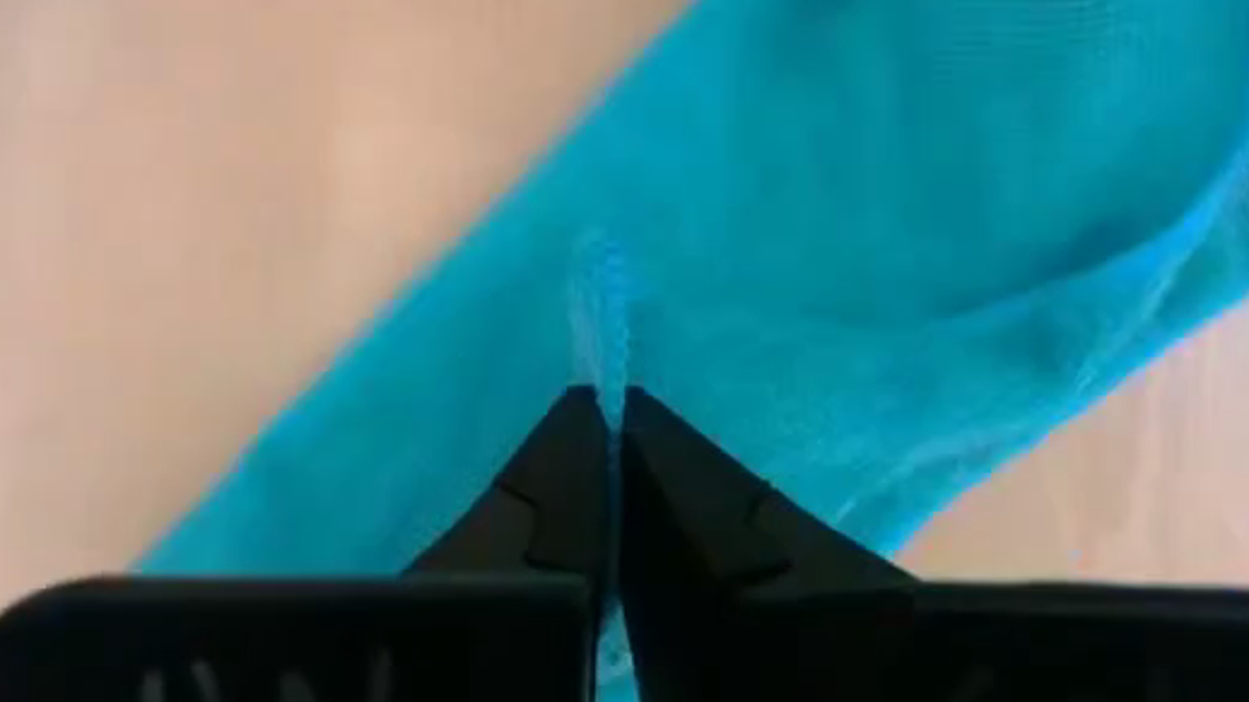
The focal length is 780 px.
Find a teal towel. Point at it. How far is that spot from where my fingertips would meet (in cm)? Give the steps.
Where the fingertips would meet: at (607, 434), depth ≈ 11.0 cm
Teal towel: at (910, 194), depth ≈ 19.2 cm
Ahead = object depth - fingertip depth = 19.2 - 11.0 = 8.2 cm
Right of the fingertips ≈ 8.3 cm
Down from the fingertips ≈ -4.5 cm
Distance = √(ahead² + right² + down²) = √(8.2² + 8.3² + (-4.5)²) = 12.5 cm
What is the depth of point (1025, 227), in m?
0.189
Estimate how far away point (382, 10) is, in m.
0.205
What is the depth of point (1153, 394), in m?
0.189
